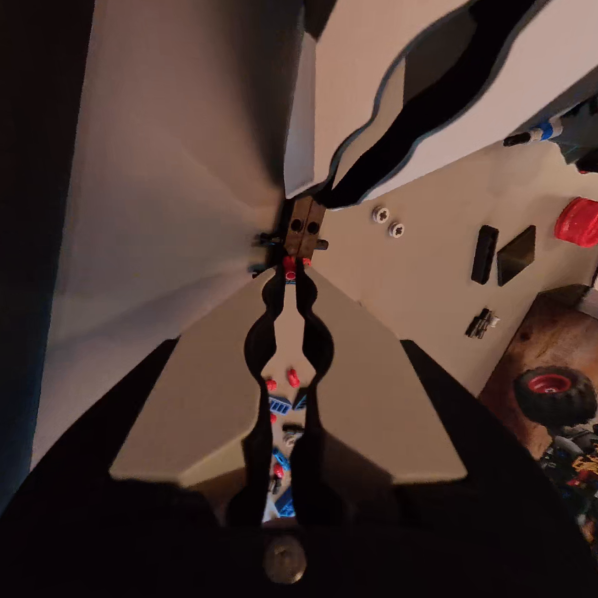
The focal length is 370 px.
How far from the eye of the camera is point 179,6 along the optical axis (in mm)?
107

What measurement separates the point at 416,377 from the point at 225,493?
1.87 inches

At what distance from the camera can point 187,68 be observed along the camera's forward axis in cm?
11.5

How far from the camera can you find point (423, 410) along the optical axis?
0.08 metres

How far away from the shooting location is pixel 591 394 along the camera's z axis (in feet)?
0.90

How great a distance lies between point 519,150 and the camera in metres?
0.21

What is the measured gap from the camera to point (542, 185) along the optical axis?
237mm

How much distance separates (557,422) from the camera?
0.29 m

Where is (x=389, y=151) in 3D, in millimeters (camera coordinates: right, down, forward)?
(29, -48, 121)

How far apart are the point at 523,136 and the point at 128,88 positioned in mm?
183

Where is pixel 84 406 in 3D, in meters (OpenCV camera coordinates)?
(-0.090, 0.045, 0.151)

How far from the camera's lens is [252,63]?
123 millimetres

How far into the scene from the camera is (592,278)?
13.59 inches

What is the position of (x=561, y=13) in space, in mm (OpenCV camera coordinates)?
(54, -59, 79)

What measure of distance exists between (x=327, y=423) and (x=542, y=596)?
0.127 feet
